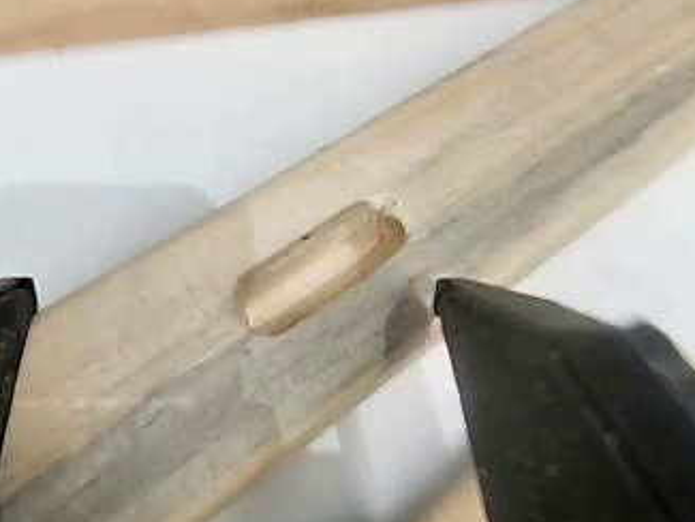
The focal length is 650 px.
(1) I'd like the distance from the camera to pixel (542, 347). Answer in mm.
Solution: 74 millimetres
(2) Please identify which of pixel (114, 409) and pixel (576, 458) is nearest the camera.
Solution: pixel (576, 458)
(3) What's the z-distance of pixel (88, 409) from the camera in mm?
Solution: 92 millimetres
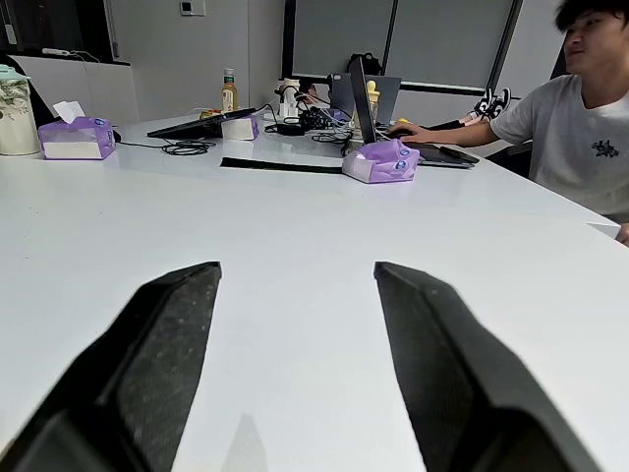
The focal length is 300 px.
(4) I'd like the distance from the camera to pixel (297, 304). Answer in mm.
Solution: 224 millimetres
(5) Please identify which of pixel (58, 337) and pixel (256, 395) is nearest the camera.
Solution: pixel (256, 395)
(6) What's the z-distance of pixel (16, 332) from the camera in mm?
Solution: 183 millimetres
